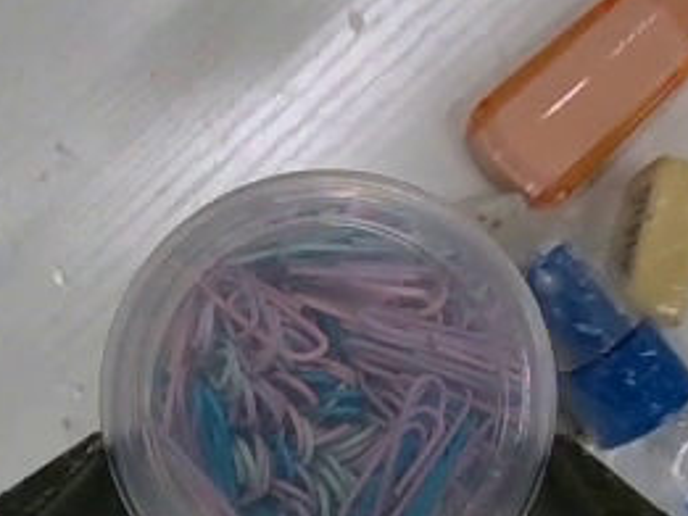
the point at (x=90, y=361) distance from viewpoint: 21.4 centimeters
sensor-to-point at (x=433, y=190) distance: 22.3 centimeters
viewer distance to the point at (x=35, y=69): 22.2 centimeters
the point at (x=19, y=88) depth (from camera): 22.2 centimeters
est. distance the point at (x=280, y=127) to the point at (x=40, y=369): 7.1 centimeters
camera-to-point at (x=40, y=369) distance: 21.3 centimeters
camera range to the point at (x=272, y=130): 22.3 centimeters
the point at (x=280, y=127) depth value: 22.3 centimeters
